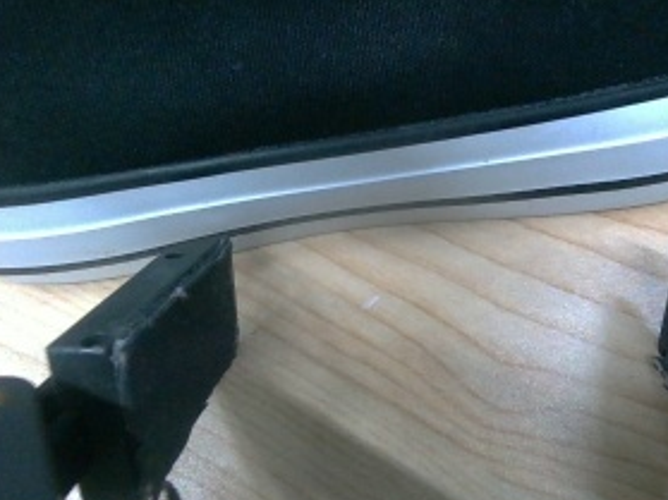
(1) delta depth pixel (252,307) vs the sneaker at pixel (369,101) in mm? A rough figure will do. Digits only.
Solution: 26
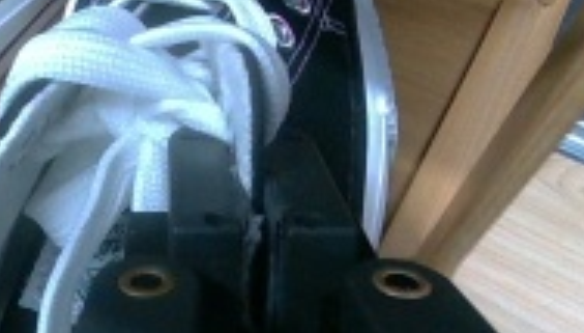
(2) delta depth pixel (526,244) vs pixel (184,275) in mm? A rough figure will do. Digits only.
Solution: 350
